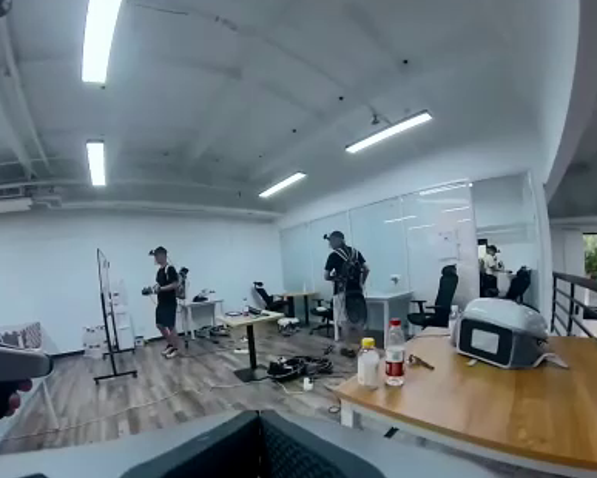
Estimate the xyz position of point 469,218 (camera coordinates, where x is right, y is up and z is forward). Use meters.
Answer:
(2.561, 0.416, 3.262)

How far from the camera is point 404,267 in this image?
3872mm

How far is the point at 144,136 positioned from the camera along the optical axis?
3.437m

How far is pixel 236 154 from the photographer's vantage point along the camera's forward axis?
479.5cm

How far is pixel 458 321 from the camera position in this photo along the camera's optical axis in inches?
34.70

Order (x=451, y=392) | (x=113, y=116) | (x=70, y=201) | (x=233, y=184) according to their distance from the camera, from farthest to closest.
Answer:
(x=233, y=184)
(x=70, y=201)
(x=113, y=116)
(x=451, y=392)

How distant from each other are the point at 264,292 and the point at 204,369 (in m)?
3.075

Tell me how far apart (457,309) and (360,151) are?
13.610 feet

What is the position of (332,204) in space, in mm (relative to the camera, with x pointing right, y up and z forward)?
(731, 754, 5184)

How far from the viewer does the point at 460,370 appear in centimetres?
71.4

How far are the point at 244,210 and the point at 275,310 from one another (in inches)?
101.21

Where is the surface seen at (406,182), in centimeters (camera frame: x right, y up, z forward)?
(184.9, 100.9, 401.7)

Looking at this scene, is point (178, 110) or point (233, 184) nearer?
point (178, 110)

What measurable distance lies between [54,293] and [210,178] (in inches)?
162.62

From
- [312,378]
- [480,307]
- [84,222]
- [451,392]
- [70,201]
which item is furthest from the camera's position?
[84,222]

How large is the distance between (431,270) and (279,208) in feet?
13.270

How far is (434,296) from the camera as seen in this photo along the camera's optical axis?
3458 mm

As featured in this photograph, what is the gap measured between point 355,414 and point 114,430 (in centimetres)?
199.7

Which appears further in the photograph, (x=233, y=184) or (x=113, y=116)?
(x=233, y=184)

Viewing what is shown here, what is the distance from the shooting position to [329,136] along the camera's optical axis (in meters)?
4.290

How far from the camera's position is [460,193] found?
337.5 cm

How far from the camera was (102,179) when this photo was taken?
2.798 metres

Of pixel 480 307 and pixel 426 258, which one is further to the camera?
pixel 426 258
